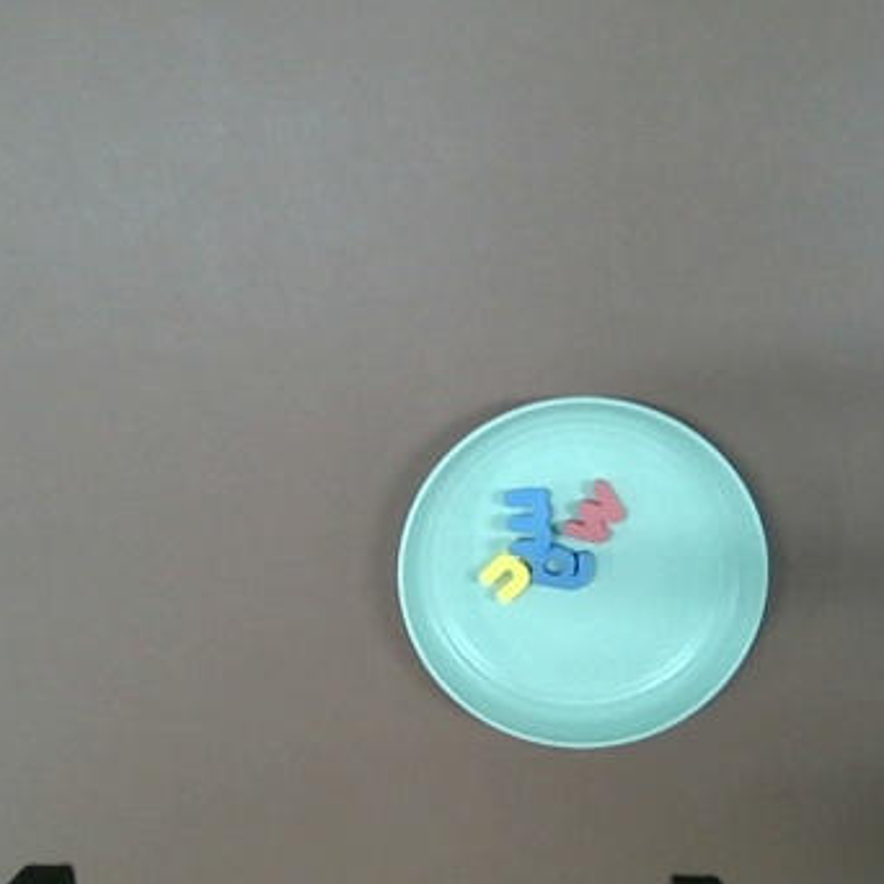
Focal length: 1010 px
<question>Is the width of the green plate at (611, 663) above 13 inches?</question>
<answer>nope</answer>
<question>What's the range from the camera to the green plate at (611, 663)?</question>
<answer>22.6 inches</answer>
